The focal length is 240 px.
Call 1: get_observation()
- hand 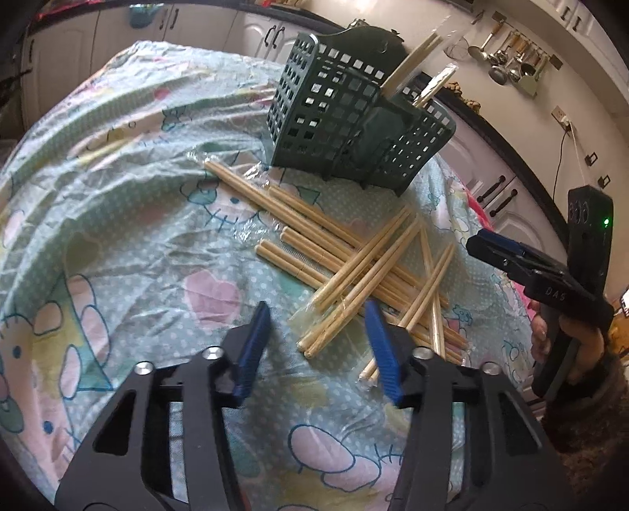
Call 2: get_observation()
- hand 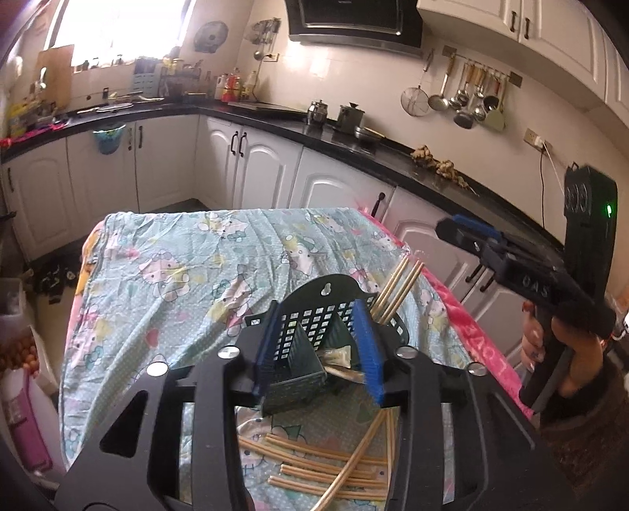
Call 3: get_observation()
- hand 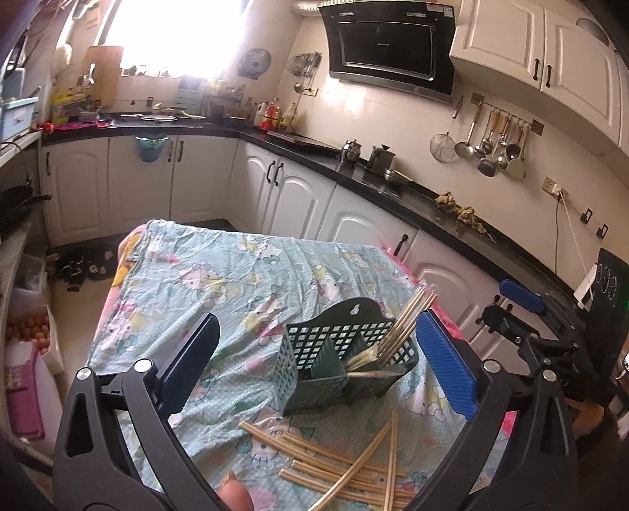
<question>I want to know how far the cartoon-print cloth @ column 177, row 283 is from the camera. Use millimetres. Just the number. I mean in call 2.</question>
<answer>367</answer>
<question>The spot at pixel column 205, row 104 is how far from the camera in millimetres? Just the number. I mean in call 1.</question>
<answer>218</answer>
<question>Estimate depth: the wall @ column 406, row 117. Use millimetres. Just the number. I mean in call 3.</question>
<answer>1201</answer>
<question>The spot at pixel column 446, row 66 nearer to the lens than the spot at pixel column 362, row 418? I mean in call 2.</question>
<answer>No.</answer>
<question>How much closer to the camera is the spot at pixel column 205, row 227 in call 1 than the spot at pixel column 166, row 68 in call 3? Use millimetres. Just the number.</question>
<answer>990</answer>
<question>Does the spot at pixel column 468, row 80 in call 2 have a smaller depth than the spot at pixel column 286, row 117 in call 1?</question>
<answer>No.</answer>
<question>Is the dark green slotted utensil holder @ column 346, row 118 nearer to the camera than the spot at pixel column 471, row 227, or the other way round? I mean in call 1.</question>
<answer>dark green slotted utensil holder @ column 346, row 118</answer>
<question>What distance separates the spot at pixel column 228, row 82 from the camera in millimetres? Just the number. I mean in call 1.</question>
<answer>289</answer>
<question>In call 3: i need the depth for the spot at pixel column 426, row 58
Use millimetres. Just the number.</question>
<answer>871</answer>
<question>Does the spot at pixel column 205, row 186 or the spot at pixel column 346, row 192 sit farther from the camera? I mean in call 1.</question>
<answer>spot at pixel column 346, row 192</answer>
